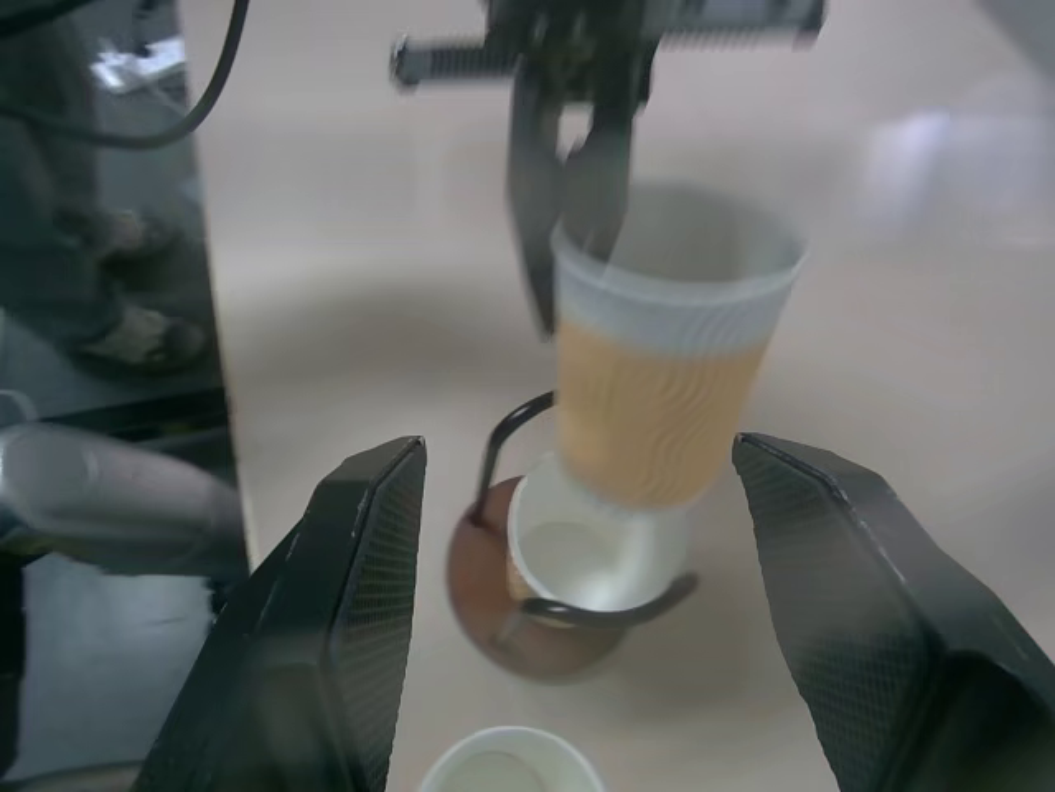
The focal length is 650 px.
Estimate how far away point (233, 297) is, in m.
0.404
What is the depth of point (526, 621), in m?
0.324
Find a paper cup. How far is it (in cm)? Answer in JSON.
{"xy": [665, 329], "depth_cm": 16.5}
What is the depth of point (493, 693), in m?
0.313
